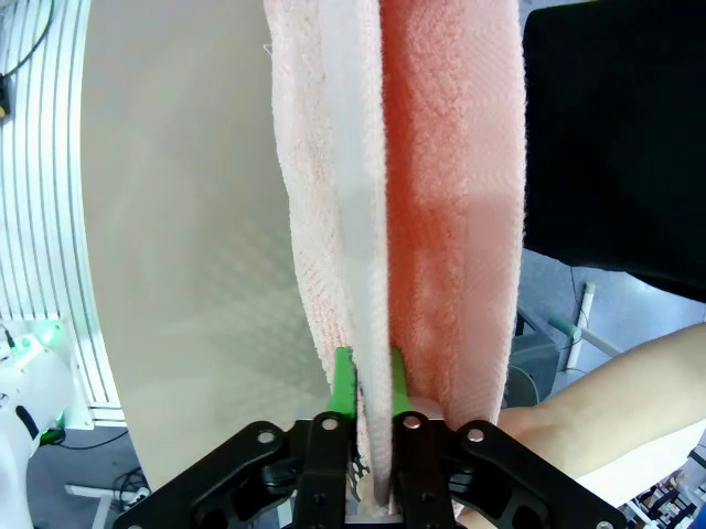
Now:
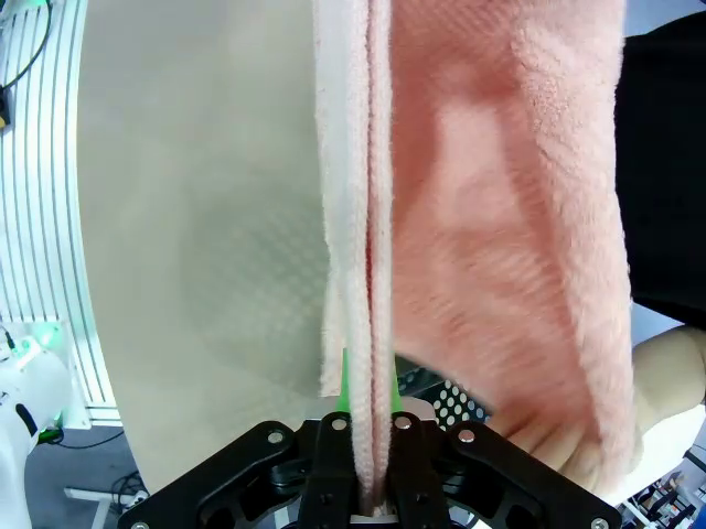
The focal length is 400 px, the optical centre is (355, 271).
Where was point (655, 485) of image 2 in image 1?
[657, 484]
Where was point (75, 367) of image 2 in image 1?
[77, 366]
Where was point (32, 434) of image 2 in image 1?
[33, 437]
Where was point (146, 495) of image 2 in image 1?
[147, 492]
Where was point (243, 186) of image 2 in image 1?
[255, 179]
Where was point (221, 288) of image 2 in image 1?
[231, 285]
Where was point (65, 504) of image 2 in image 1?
[66, 501]
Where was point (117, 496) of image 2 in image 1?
[119, 493]
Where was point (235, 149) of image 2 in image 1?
[248, 140]
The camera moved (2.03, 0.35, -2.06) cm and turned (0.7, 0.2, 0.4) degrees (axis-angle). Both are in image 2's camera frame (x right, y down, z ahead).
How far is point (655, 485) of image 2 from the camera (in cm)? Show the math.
Match in image 1: (657, 484)
Lens distortion: too large to triangulate
Depth ≈ 241.3 cm
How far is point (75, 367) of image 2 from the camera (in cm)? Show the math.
Match in image 1: (77, 366)
Lens distortion: too large to triangulate
Depth ≈ 62.8 cm
